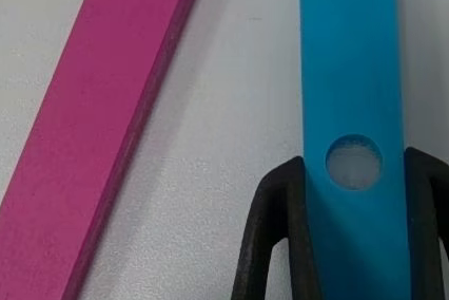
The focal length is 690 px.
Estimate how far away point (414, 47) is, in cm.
13.7
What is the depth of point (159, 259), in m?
0.133
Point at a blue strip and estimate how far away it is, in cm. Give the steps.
Location: (350, 32)
Edge pixels: (305, 188), (403, 183)
Size in pixels = √((403 − 305)² + (188 − 183)²) = 98 px
Physical size ≈ 1.8 cm
Depth = focal length × physical size / size in pixels = 690 × 1.8 / 98 = 12.7 cm
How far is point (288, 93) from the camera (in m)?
0.137
